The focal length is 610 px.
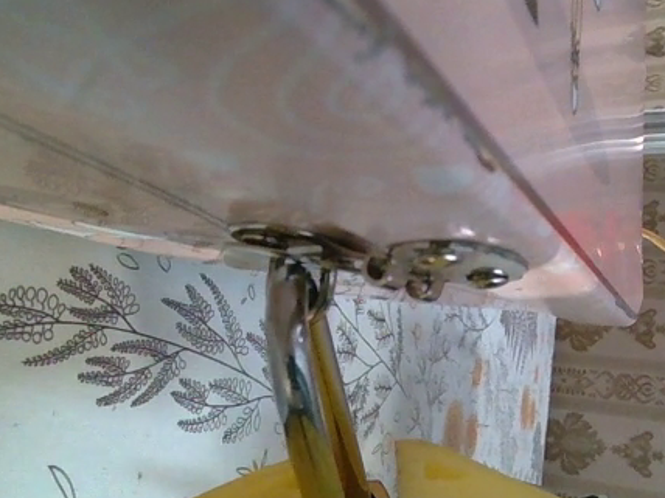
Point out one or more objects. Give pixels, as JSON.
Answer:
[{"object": "pink rectangular tin", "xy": [249, 31]}]

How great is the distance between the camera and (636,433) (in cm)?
64.1

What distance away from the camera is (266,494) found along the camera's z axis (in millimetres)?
74

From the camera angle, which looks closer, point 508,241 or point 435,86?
point 435,86

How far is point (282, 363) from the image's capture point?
0.071 metres

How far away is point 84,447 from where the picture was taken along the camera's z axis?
0.121m

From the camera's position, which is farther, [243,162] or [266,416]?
[266,416]

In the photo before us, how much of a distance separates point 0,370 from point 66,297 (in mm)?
17

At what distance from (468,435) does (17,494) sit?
0.986 ft

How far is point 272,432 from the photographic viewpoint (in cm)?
17.9

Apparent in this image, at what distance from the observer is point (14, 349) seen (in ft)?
0.353

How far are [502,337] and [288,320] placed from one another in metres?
0.397

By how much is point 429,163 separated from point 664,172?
31.88 inches

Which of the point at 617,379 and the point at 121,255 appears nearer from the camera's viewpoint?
the point at 121,255

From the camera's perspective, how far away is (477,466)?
8.0 cm

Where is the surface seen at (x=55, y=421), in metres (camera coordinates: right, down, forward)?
(-0.052, 0.032, 0.115)

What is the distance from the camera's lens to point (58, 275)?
0.377ft

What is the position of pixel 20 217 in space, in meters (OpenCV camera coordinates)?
(-0.051, -0.005, 0.102)
